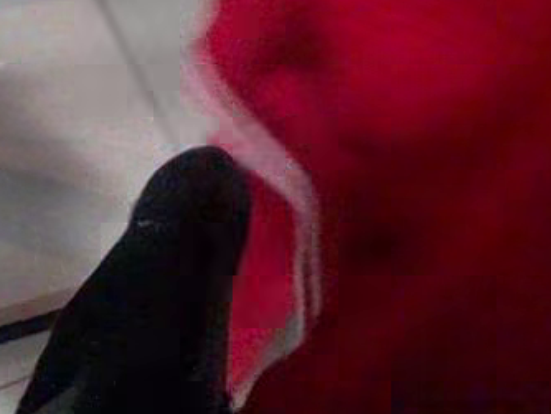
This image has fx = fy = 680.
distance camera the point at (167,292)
about 6.8cm
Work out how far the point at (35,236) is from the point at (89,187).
about 8.4cm
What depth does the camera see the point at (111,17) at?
about 90.6cm
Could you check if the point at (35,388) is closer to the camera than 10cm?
yes
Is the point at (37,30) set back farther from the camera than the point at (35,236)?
yes
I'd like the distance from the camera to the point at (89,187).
about 79.1cm
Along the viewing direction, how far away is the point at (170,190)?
about 8.8cm
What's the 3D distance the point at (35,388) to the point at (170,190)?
about 3.0cm
